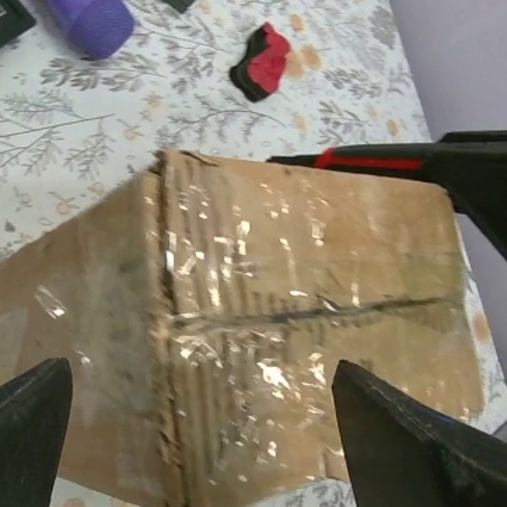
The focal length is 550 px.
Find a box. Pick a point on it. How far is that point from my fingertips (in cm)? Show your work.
Where the fingertips would meet: at (202, 372), depth ~ 14.9 cm
Box: at (205, 300), depth ~ 15.4 cm
Ahead = object depth - fingertip depth = 15.4 - 14.9 = 0.5 cm
Right of the fingertips ~ 0.1 cm
Down from the fingertips ~ -2.0 cm
Straight-line distance = sqrt(ahead**2 + right**2 + down**2) = sqrt(0.5**2 + 0.1**2 + (-2.0)**2) = 2.1 cm
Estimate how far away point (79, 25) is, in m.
0.375
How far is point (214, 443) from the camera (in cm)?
14.8
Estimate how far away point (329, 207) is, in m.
0.195
